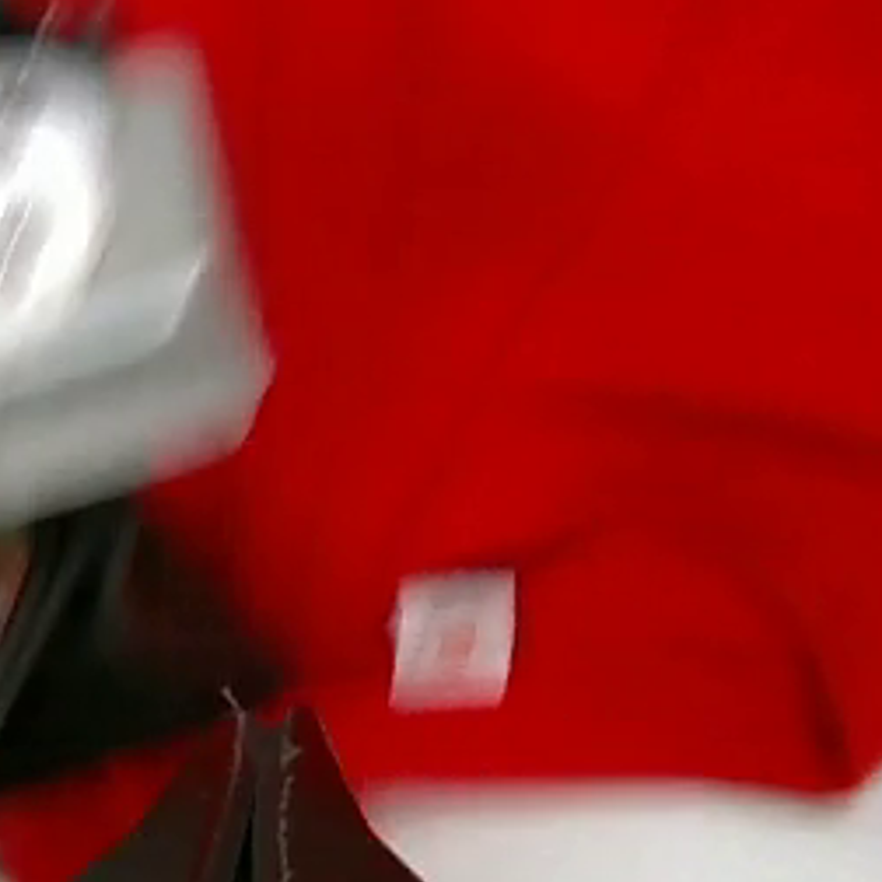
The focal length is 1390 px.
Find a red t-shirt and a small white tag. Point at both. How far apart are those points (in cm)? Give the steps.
Red t-shirt: pixel (806, 148), depth: about 28.4 cm
Small white tag: pixel (456, 621), depth: about 30.0 cm
Gap across the image: about 12.1 cm
Depth gap = 30.0 - 28.4 = 1.6 cm
Straight-line distance = sqrt(gap across the image^2 + depth gap^2) = sqrt(12.1^2 + 1.6^2) = 12.2 cm
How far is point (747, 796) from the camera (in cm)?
27.5
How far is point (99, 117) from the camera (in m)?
0.159
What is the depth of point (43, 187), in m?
0.157
